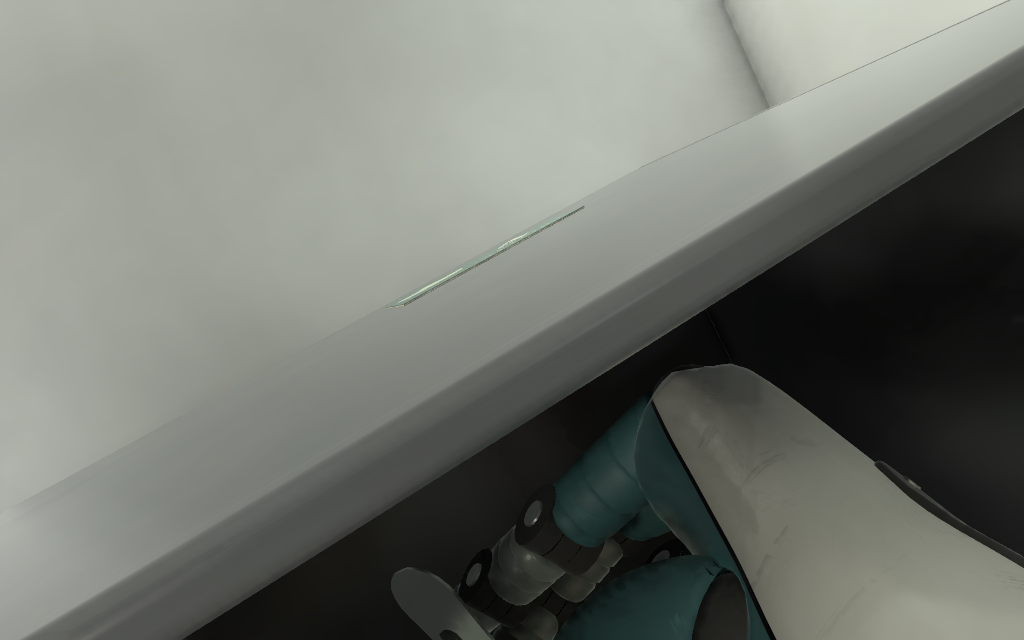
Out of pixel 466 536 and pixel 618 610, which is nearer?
pixel 618 610

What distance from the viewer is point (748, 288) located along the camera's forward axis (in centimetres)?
37.1

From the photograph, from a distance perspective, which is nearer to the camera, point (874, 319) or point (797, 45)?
point (874, 319)

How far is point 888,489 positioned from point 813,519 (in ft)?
0.050

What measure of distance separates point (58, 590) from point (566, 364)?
0.060 metres

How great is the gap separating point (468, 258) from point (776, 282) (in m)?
0.194

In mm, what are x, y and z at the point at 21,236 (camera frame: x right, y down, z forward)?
(-268, -46, 377)

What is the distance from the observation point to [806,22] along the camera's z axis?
1.506 feet

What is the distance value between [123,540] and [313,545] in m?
0.033

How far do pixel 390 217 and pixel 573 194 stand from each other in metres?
0.127

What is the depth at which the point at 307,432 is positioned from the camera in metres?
0.091

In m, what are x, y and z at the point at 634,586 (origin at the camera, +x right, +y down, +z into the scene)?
(0.018, 0.038, 0.100)

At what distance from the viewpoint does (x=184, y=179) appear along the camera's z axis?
1.317 ft

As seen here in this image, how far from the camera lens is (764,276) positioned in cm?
35.4

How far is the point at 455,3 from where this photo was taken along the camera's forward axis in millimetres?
451

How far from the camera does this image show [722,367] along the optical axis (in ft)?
0.446

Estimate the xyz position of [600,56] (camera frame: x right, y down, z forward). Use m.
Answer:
(0.062, -0.184, 0.482)

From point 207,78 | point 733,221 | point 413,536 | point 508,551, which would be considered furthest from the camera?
point 207,78

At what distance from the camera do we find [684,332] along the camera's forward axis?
0.412 m

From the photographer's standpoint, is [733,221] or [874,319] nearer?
[733,221]

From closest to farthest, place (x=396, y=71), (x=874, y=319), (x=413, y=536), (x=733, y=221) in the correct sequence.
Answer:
(x=733, y=221) < (x=874, y=319) < (x=413, y=536) < (x=396, y=71)

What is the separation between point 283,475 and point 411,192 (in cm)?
38.4

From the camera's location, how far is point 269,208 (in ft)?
1.363
